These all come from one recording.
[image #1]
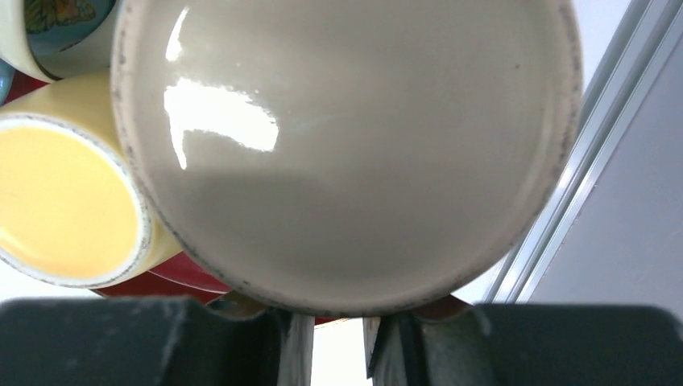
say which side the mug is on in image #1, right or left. Left.
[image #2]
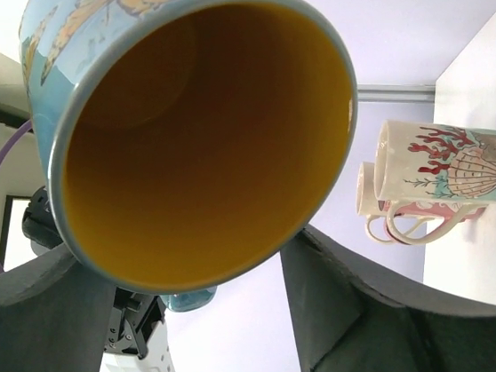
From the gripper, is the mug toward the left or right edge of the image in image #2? Right.
